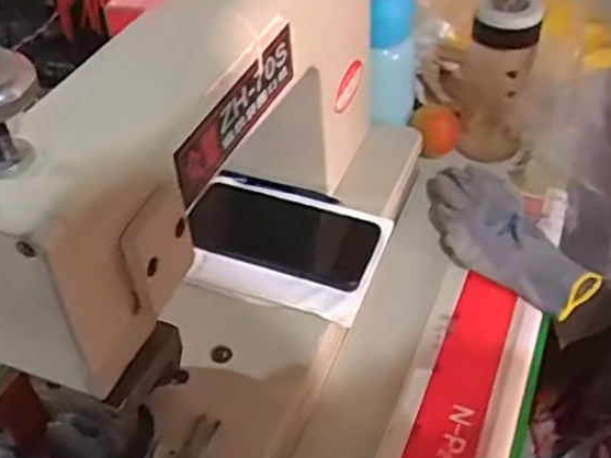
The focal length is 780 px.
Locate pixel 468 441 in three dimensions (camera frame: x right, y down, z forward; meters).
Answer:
(0.122, 0.158, 0.584)

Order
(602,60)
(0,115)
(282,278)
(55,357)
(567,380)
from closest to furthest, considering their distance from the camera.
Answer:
1. (0,115)
2. (55,357)
3. (282,278)
4. (602,60)
5. (567,380)

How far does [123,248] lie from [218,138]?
4.33 inches

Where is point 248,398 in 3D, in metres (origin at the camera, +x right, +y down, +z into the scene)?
(-0.041, 0.122, 0.557)

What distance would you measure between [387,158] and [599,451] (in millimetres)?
683

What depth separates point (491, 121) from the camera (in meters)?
0.831

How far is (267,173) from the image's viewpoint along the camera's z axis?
749 mm

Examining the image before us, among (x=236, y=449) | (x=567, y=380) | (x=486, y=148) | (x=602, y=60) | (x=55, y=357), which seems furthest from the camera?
(x=567, y=380)

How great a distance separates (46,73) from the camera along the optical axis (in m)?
1.485

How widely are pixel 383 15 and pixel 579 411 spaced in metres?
0.815

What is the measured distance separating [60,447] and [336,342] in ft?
0.725

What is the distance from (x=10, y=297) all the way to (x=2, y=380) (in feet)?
0.391

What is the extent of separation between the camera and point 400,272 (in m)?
0.744

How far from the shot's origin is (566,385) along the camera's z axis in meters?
1.279

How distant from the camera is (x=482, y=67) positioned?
30.74 inches

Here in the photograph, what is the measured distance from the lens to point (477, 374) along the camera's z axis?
2.085 feet

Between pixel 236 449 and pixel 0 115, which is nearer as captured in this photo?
pixel 0 115

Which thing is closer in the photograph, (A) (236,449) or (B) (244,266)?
(A) (236,449)

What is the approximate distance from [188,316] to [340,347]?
0.419 feet

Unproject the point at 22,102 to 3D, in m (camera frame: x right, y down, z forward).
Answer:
(-0.133, -0.060, 0.360)

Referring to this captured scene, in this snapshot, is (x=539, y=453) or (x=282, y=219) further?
(x=539, y=453)

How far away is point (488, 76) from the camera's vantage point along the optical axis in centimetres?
78.6

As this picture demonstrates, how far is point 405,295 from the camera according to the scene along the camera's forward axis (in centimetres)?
72.7
